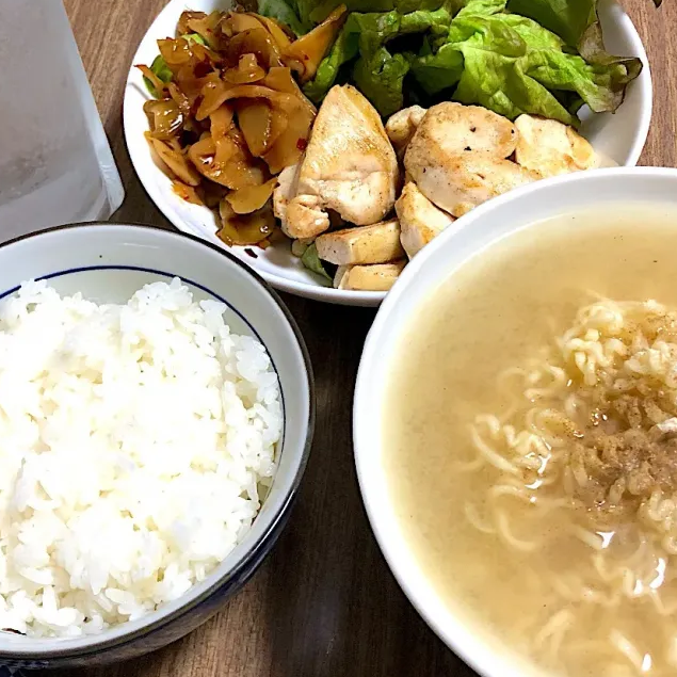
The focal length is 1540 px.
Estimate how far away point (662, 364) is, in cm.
43.5
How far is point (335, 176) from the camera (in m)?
0.507
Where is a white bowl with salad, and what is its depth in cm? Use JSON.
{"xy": [386, 79], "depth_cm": 54.3}
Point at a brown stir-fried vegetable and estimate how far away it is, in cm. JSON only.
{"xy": [231, 110], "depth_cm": 53.4}
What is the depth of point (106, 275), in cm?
49.1
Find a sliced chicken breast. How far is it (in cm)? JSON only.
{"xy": [342, 167], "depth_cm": 50.9}
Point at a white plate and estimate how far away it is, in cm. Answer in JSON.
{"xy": [283, 261], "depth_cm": 52.1}
